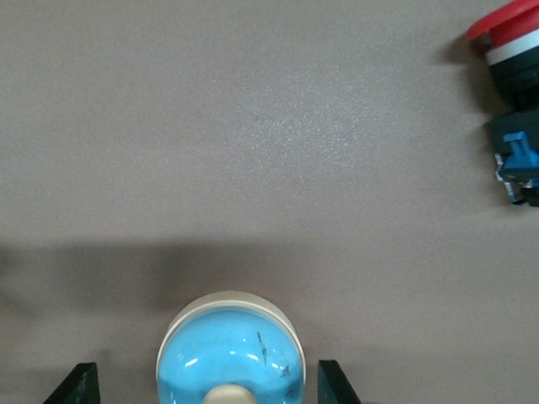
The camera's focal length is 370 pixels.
Prompt: Shift needed to aim at the red button switch at 511,87, excluding any forward motion?
Response: I'd say 117 millimetres to the right and 117 millimetres up.

